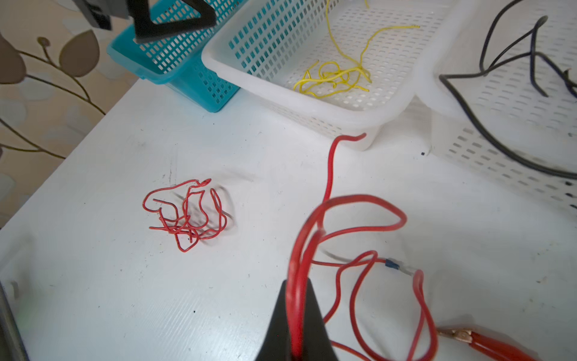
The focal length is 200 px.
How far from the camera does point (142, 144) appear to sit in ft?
1.288

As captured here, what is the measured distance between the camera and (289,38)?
1.107ft

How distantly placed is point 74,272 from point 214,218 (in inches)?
9.30

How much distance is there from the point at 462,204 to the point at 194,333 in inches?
12.03

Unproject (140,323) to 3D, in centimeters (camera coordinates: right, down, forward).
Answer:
(-18.6, 16.5, 24.0)

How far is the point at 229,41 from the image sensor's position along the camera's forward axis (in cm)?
27.7

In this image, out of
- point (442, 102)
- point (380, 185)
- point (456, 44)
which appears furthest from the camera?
point (380, 185)

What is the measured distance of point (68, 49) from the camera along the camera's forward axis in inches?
17.91

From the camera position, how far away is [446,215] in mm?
200

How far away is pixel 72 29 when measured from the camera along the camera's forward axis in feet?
1.487

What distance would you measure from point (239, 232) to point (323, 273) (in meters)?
0.112

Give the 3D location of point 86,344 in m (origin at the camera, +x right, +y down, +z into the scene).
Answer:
(-0.257, 0.194, 0.248)

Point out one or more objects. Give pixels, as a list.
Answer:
- red cable [359, 197]

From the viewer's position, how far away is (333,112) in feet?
0.529

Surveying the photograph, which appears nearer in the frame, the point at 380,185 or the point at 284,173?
the point at 380,185

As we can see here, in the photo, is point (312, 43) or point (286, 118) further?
point (312, 43)

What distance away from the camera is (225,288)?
22.9cm

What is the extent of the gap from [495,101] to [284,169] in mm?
253
